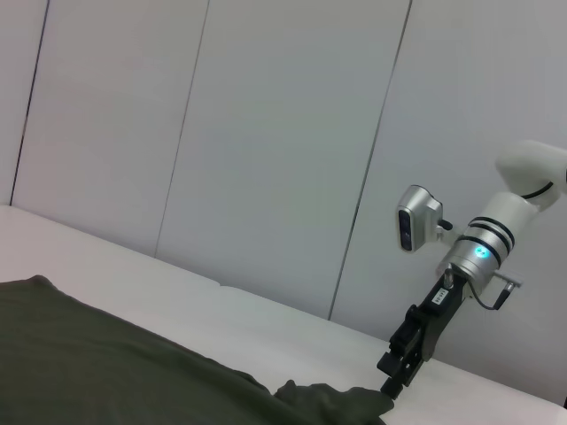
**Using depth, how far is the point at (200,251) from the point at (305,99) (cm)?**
~34.9 cm

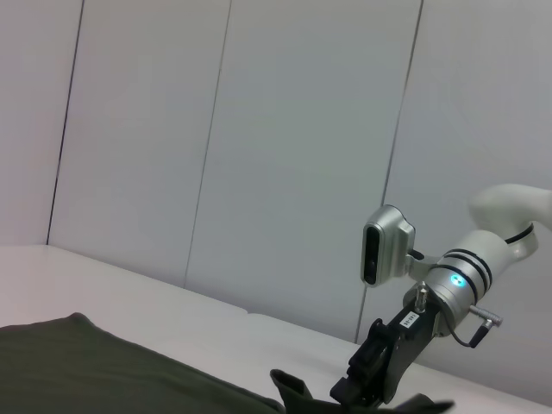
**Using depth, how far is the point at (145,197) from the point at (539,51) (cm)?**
~78.7 cm

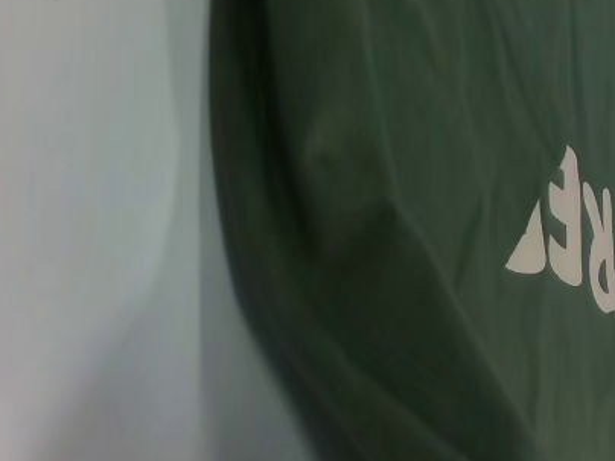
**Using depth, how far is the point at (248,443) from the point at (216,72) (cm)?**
~7.1 cm

